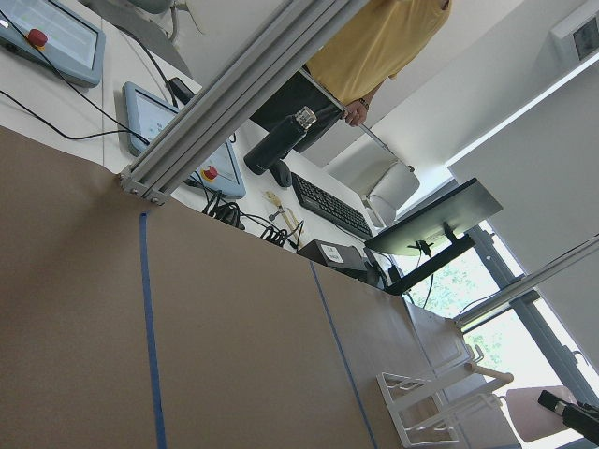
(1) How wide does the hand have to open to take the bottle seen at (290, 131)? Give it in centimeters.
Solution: 7.0cm or so.
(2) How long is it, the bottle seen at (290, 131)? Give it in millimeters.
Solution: close to 229mm
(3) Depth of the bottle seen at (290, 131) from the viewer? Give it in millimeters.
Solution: That's 1149mm.
